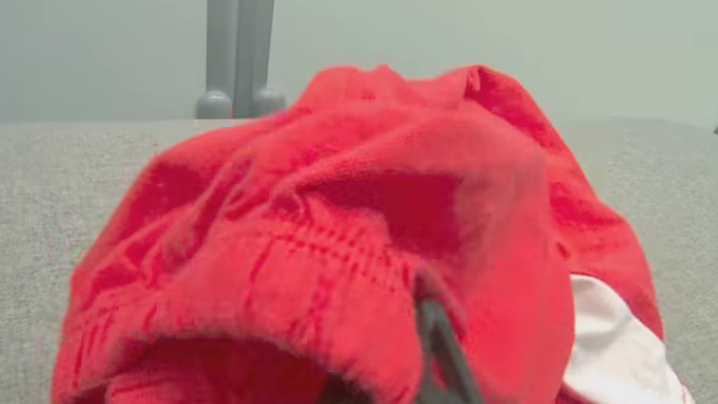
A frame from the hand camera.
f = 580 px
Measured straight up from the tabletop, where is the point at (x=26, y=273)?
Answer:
0.0 inches
